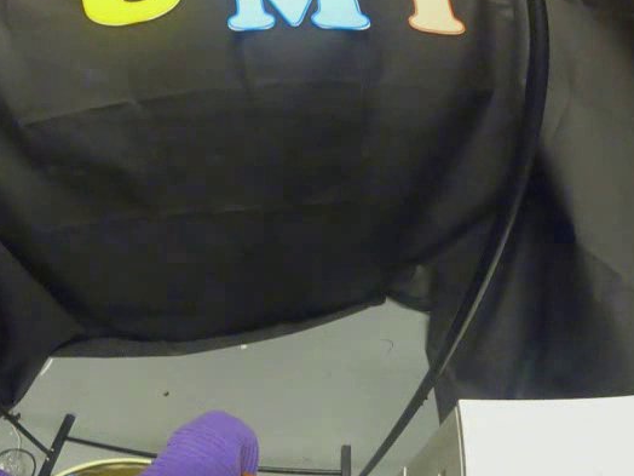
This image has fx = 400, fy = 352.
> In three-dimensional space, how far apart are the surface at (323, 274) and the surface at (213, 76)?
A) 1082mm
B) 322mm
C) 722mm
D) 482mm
C
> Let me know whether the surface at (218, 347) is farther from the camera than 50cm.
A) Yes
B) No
A
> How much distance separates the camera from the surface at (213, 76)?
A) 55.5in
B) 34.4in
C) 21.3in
B
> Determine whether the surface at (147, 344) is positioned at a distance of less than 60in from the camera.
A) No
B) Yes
B
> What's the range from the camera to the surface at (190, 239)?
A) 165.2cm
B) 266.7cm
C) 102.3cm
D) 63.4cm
C
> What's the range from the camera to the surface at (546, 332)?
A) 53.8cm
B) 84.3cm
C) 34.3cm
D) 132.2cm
B
